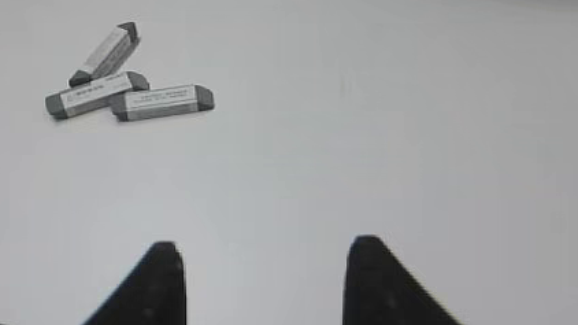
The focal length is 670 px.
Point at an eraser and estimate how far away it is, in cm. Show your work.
Pixel: (133, 107)
Edge pixels: (111, 108), (212, 98)
Size in pixels = sqrt((212 - 111)**2 + (108 - 98)**2) = 101 px
Real size ~ 6.0 cm
Distance = focal length * real size / size in pixels = 670 * 6.0 / 101 = 39.8 cm
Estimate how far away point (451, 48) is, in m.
0.44
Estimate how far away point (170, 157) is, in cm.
38.7
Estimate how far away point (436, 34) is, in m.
0.45
